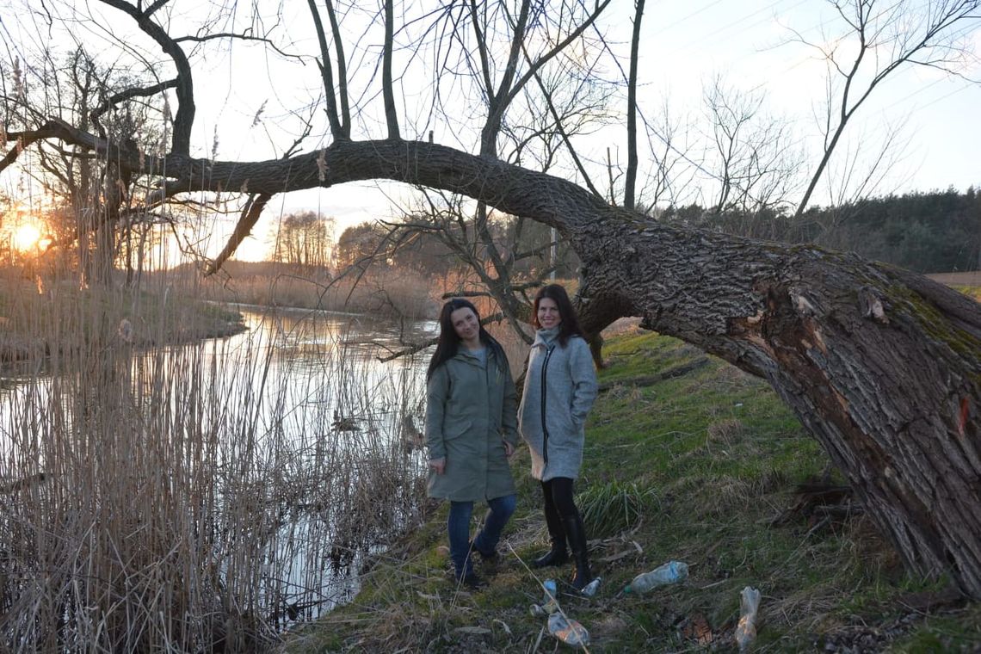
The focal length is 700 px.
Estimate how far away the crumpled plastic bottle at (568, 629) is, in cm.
297.3
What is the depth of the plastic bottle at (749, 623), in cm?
270.5
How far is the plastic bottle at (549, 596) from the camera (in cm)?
336.1
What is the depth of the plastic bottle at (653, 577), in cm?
331.4
